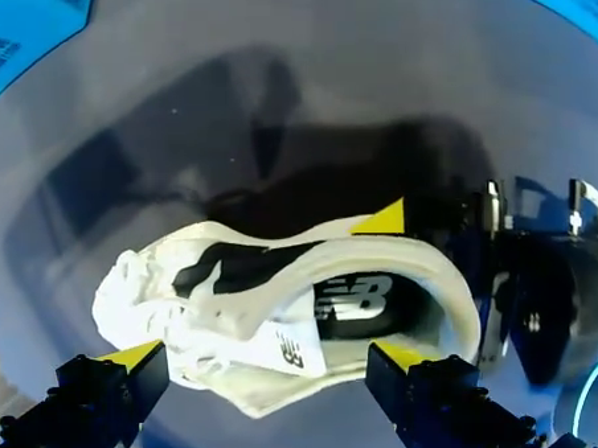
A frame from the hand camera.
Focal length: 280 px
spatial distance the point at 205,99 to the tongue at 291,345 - 7.6 inches.
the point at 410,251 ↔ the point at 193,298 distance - 4.8 inches.
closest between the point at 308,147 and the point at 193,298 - The point at 193,298.
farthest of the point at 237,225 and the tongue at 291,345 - The point at 237,225.
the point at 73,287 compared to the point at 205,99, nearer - The point at 205,99.
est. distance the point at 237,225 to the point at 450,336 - 6.8 inches.
